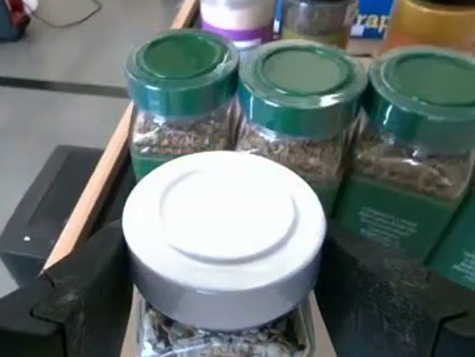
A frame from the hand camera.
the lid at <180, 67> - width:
3.8 cm.
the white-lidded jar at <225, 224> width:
4.0 cm.
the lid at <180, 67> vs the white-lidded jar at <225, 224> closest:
The white-lidded jar.
